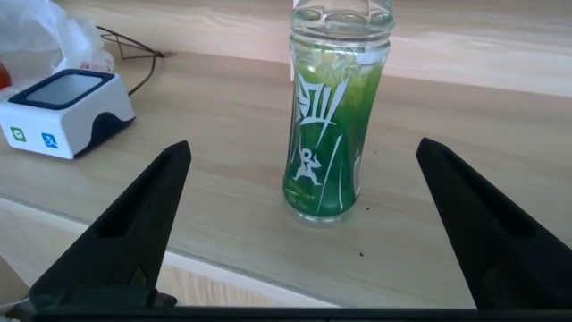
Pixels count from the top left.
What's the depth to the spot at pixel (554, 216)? Approx. 28.4 cm.
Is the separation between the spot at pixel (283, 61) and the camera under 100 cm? Yep.
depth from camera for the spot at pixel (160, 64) Approx. 63.3 cm.
